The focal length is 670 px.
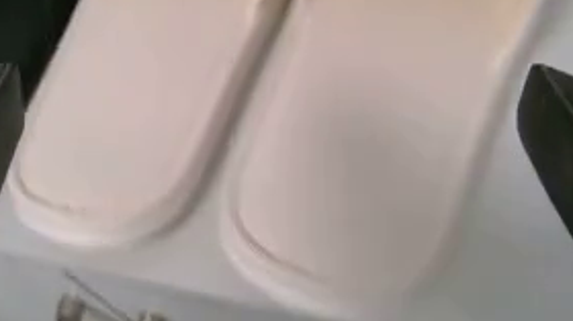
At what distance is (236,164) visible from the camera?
25.3 centimetres

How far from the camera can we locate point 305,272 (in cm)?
23.1

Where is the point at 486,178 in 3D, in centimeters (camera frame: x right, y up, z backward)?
(6.9, -0.6, -24.2)

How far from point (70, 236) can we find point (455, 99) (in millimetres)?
153

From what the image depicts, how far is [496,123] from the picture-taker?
25.3cm

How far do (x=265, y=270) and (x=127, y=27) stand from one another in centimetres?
12.7

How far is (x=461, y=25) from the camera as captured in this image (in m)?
0.274

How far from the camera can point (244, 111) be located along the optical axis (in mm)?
264

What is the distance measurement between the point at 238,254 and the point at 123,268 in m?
0.042

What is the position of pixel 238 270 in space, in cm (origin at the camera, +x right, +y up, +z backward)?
(-1.7, -3.8, -23.4)

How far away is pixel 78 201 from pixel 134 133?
3.4cm

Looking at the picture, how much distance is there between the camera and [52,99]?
0.896ft

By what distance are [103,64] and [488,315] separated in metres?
0.178

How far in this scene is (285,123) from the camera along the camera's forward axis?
0.851ft

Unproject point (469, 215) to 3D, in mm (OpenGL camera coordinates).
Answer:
(62, -18, -237)

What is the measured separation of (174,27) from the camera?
0.936 ft

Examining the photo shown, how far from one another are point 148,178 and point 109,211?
19 millimetres

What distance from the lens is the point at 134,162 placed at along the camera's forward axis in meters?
0.256
